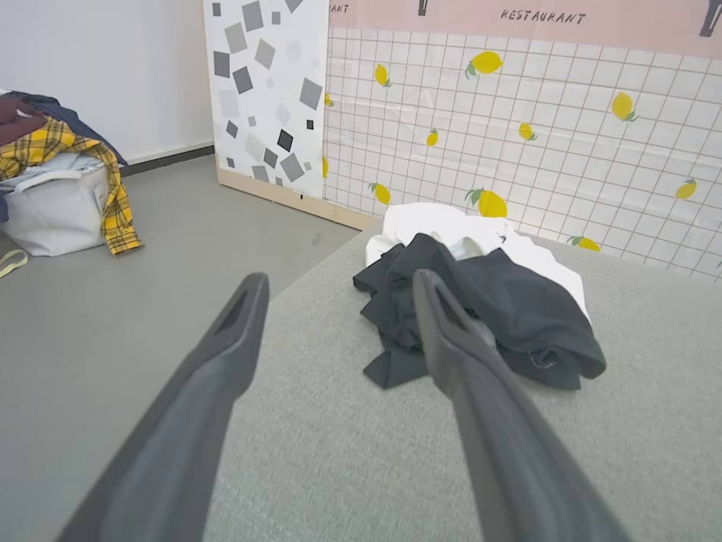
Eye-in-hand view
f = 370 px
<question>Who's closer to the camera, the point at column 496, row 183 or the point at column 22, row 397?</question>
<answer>the point at column 22, row 397</answer>
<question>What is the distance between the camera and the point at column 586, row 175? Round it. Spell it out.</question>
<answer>eighty-nine centimetres</answer>
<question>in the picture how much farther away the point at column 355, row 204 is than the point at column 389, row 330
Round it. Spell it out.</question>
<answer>ninety-one centimetres</answer>
